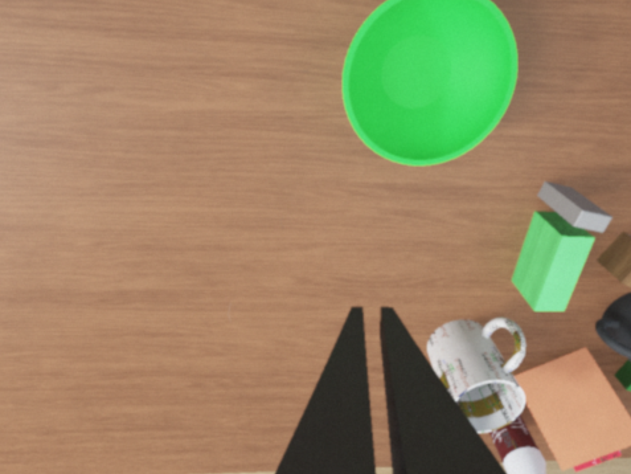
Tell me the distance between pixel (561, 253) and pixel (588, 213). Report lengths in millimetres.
50
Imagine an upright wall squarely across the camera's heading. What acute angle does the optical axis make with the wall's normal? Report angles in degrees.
59
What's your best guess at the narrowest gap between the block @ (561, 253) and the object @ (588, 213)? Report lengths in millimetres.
12
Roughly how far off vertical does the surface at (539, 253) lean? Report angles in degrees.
0
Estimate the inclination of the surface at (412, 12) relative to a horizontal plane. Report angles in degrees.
43
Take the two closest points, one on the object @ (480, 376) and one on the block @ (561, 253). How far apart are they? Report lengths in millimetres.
24
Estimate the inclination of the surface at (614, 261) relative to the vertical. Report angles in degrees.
0
